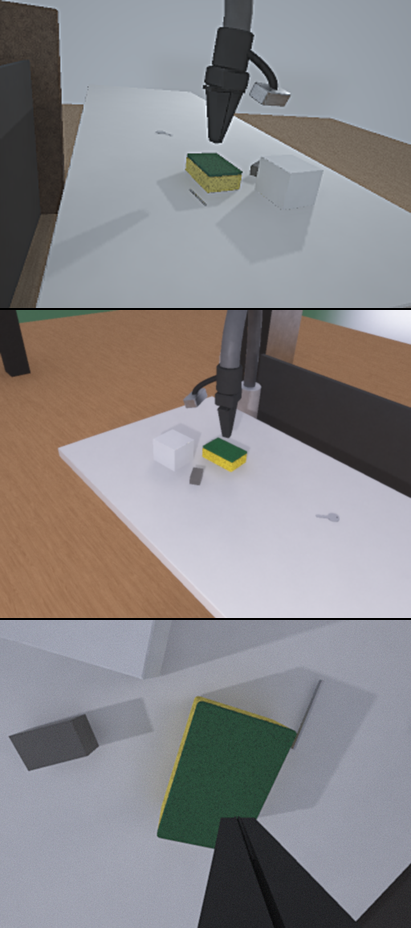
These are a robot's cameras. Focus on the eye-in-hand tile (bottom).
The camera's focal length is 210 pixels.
Is my hand nearer to the sponge at pixel (221, 770) or to the block at pixel (55, 742)?
Answer:
sponge
Gripper needs to face the driver bit. What's the shift across and up/down? In inches, please. Count left and down as positive.
Answer:
-2.7, -1.9
Looking down the gripper's axis, how far ahead of the tips is the driver bit? In inches, please.
Answer:
2.8
